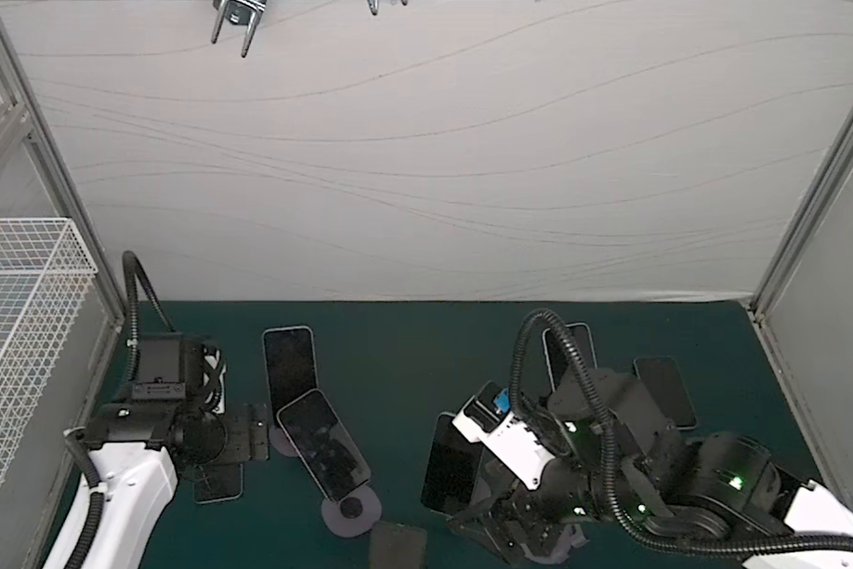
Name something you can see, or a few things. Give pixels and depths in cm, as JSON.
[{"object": "purple round stand", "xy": [358, 513], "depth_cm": 97.5}]
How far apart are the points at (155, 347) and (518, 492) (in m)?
0.363
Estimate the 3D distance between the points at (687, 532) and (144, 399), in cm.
47.8
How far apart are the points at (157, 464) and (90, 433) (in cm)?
6.9
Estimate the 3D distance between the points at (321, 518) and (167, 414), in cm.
43.8
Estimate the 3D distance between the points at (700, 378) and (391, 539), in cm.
62.4
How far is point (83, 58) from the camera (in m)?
0.918
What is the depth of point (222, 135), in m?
1.010
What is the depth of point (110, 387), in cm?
112.6
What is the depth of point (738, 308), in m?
1.269
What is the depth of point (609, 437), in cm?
48.2
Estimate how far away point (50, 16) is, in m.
0.877
